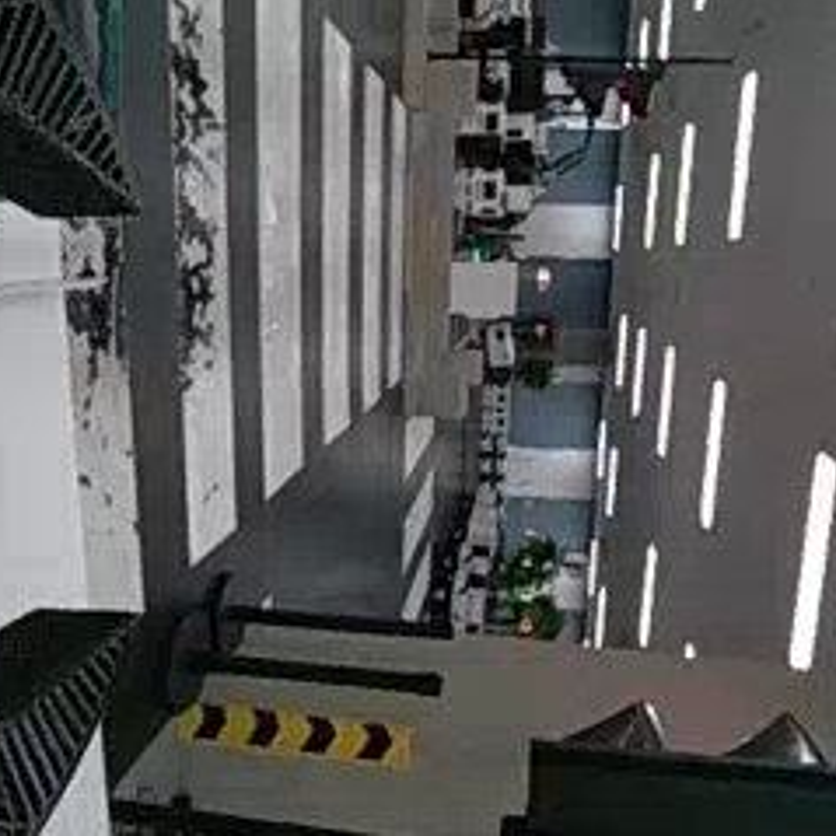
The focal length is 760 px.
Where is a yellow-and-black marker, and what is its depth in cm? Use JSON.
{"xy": [271, 732], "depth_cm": 252.5}
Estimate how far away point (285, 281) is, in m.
3.44
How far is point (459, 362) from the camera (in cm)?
807.2
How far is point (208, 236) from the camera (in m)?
2.62
